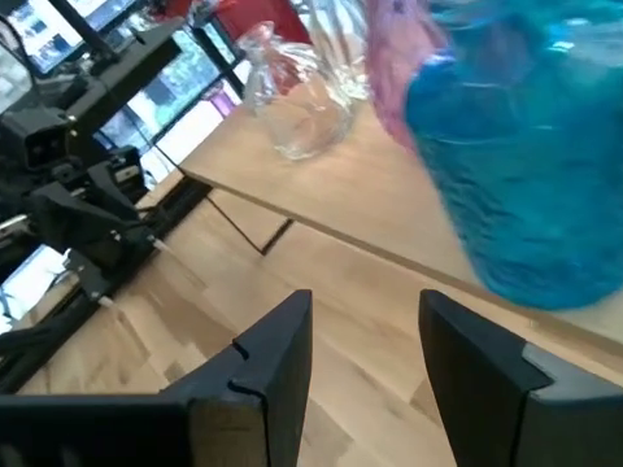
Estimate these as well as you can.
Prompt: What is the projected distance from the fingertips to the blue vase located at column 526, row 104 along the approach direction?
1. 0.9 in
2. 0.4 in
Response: 2.

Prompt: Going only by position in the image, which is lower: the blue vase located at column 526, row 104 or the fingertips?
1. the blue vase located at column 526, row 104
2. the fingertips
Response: 2.

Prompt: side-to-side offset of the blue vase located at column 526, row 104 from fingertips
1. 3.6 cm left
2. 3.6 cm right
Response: 2.

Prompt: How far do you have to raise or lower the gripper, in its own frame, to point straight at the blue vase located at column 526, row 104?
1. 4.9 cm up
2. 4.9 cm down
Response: 1.

